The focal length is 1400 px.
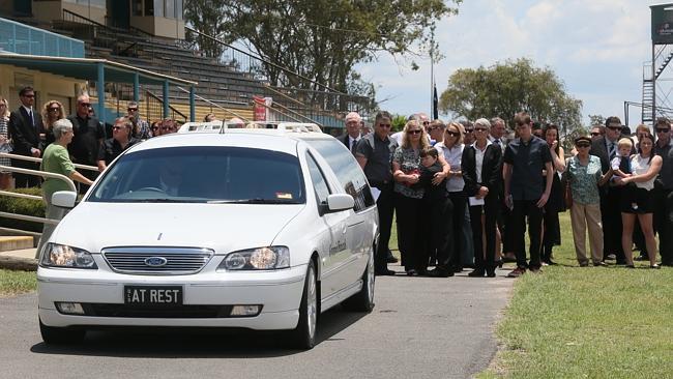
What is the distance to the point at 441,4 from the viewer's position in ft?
233

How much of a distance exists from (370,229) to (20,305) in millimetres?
3391

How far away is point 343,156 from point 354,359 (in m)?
3.88

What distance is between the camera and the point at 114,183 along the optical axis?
11.6 meters

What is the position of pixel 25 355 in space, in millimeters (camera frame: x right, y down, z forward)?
(-2242, 1197, 10109)

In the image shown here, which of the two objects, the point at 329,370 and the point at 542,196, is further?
the point at 542,196

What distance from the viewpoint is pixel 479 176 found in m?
17.7

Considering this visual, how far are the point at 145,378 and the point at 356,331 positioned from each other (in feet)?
10.1

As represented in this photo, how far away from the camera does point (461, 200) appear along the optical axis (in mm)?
17688

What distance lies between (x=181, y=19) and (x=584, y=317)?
157 ft

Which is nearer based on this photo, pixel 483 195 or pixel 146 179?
pixel 146 179

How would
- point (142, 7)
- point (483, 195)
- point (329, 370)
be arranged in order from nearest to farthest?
point (329, 370) → point (483, 195) → point (142, 7)

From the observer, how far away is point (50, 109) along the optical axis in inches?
736

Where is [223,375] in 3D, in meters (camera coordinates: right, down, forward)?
(-0.75, 1.23, 9.32)

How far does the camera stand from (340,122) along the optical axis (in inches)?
2425

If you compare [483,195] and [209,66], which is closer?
[483,195]

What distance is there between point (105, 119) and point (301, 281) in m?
24.2

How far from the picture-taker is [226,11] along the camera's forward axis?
2945 inches

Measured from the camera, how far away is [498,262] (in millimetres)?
18500

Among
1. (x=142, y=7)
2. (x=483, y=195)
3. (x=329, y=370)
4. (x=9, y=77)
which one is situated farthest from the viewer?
(x=142, y=7)

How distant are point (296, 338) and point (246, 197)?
1375mm

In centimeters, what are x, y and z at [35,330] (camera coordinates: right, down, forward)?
(-246, 115, 1146)

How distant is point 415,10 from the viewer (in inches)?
2778
